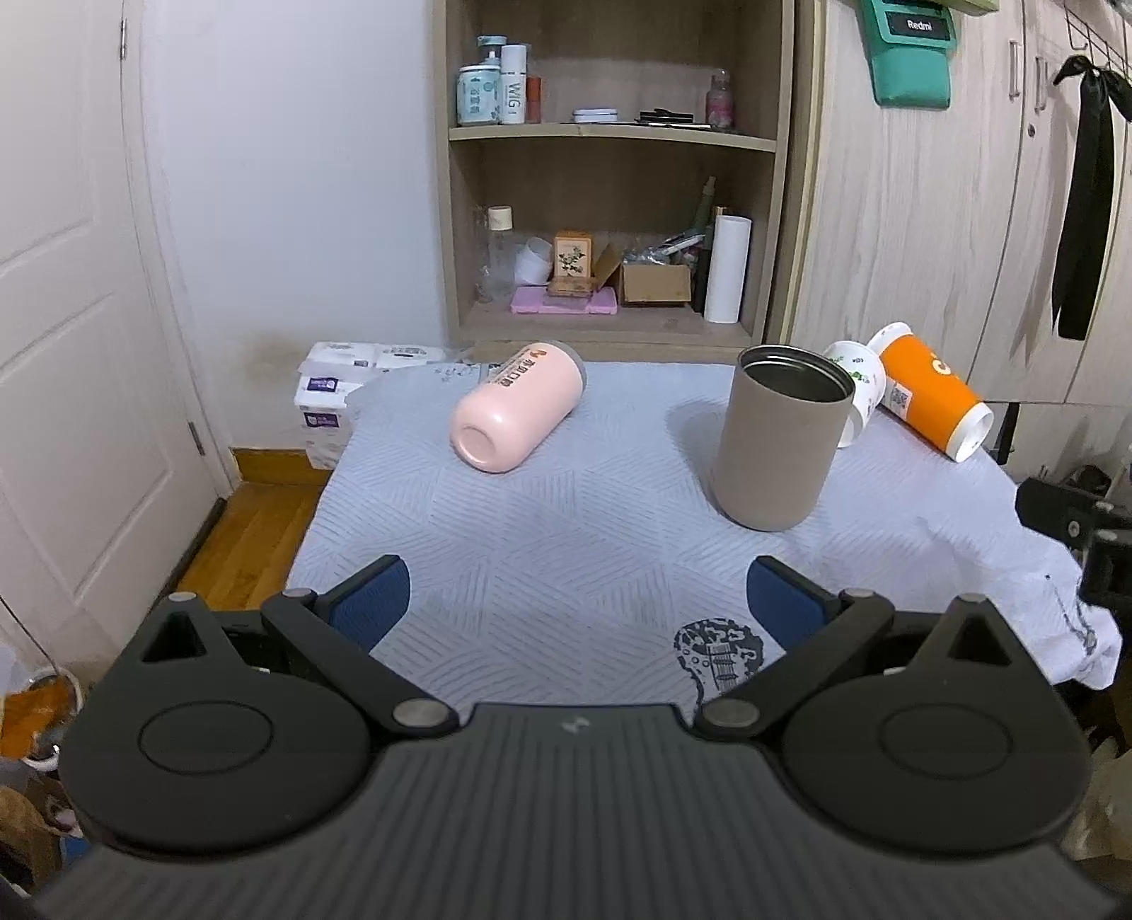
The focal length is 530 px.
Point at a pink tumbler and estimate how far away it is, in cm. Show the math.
Location: (509, 413)
Edge pixels: (494, 376), (545, 437)
Size in pixels = √((545 - 494)² + (437 - 376)²) = 80 px
Physical size ≈ 5.8 cm
Distance = focal length · physical size / size in pixels = 530 · 5.8 / 80 = 38.4 cm
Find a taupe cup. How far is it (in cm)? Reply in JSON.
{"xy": [787, 410], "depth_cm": 27.7}
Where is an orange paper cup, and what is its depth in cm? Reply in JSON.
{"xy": [925, 394], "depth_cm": 41.0}
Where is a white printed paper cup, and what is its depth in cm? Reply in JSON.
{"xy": [862, 365], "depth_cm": 41.3}
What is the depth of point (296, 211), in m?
1.015
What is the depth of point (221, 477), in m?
1.342
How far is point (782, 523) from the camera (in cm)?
32.6
